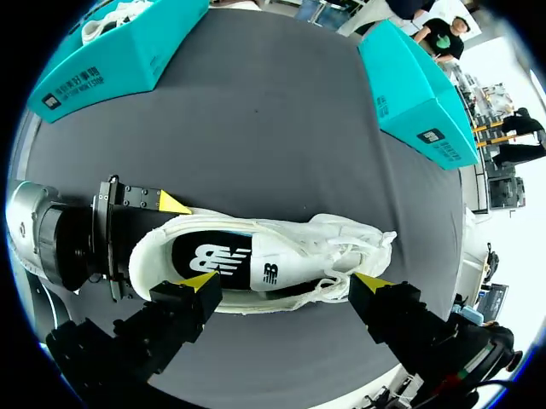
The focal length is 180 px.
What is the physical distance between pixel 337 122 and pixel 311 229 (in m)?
0.199

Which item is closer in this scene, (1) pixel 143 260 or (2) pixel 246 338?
(1) pixel 143 260

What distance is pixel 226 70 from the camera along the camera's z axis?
0.666 ft

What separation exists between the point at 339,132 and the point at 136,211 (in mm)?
312

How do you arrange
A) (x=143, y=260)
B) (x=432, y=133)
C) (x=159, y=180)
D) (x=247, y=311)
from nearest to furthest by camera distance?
(x=143, y=260), (x=247, y=311), (x=159, y=180), (x=432, y=133)

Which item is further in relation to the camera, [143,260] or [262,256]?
[262,256]

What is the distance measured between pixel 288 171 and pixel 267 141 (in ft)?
0.159

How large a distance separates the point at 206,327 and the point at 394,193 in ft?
1.240

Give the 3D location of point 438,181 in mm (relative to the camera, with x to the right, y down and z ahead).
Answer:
(440, -81, 374)

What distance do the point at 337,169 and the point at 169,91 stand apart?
280 mm

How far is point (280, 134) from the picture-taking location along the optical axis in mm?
226

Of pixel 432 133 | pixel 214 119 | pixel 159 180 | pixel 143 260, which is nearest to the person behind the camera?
pixel 143 260

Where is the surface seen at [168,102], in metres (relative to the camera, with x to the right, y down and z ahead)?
(-0.165, -0.150, 0.176)

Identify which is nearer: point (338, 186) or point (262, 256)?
point (262, 256)

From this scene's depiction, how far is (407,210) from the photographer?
12.06 inches

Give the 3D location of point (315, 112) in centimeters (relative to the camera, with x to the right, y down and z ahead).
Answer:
(4.4, -15.0, 24.6)

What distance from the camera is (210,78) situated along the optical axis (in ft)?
0.641

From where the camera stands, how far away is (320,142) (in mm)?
245

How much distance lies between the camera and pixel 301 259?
0.147 metres

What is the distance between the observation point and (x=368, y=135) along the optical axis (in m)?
0.278

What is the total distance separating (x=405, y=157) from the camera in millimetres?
315

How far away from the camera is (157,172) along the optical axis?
0.174 metres

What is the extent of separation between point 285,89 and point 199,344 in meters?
0.399
